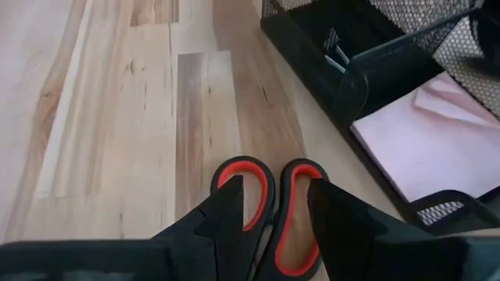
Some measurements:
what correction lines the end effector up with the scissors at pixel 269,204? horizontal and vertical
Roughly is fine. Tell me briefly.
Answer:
0 cm left and 3 cm down, then it's aligned.
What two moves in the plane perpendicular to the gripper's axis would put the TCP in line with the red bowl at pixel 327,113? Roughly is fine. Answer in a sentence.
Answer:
I'd need a view that shows the red bowl, and this one doesn't.
